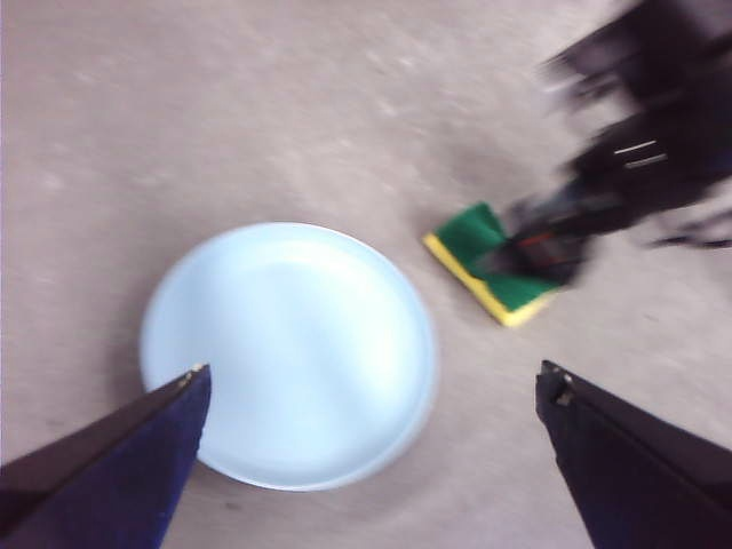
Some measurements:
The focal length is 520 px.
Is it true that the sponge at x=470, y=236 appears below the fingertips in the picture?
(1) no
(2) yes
(1)
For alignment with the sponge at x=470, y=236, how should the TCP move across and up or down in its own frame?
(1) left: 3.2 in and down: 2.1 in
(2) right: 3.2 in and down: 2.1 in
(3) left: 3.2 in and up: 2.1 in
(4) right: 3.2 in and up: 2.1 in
(2)
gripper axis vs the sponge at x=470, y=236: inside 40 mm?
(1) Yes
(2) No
(2)
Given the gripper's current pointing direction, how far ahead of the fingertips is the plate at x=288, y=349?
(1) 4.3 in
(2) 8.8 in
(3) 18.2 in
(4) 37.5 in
(2)
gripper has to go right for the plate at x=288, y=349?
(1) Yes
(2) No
(2)
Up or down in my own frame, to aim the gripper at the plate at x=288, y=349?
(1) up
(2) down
(2)
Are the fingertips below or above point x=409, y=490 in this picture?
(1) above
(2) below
(1)
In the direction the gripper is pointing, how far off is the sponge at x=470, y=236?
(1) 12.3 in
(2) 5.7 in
(1)
